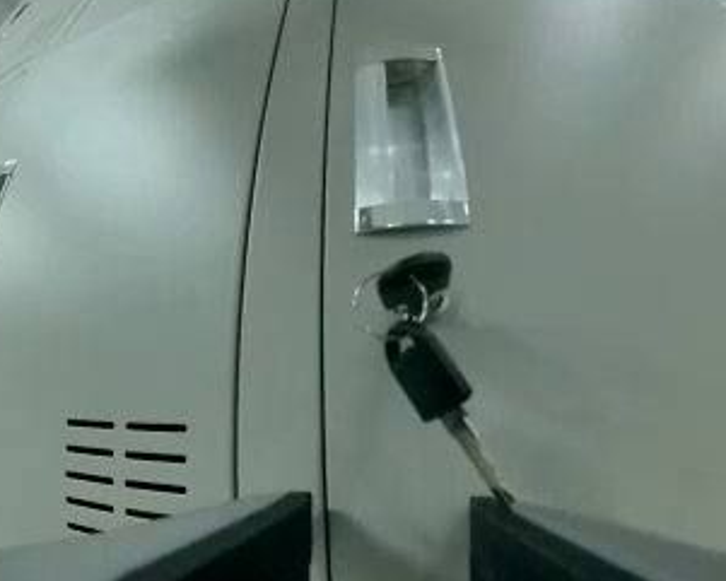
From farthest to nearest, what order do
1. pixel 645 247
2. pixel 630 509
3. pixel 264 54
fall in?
pixel 264 54
pixel 645 247
pixel 630 509

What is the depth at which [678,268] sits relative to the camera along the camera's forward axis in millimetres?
102

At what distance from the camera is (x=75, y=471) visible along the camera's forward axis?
123 mm

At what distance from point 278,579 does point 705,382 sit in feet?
0.463

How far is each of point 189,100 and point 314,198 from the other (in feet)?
0.367

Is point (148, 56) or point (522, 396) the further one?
point (148, 56)

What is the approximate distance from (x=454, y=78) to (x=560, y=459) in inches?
6.31

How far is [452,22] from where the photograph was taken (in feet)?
0.543

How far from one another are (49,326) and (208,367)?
0.101 meters

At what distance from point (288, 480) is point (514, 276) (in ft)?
0.334

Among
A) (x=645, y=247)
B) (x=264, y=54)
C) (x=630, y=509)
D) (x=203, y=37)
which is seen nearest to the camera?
(x=630, y=509)

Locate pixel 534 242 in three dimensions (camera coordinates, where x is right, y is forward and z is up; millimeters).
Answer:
(59, 117, 17)

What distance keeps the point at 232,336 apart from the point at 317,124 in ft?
0.331

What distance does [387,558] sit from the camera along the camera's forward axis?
0.095m

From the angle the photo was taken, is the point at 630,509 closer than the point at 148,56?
Yes

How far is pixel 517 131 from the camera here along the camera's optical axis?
0.134 m

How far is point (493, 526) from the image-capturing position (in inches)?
3.06

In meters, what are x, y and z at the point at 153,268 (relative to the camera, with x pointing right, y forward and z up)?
(-0.091, 0.148, 0.010)

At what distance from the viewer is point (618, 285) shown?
0.342 ft

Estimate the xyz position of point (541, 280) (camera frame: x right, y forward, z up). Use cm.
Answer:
(5.9, 11.2, 0.4)

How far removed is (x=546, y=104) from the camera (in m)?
0.135

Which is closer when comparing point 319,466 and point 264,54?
point 319,466

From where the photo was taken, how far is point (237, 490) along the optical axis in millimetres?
112
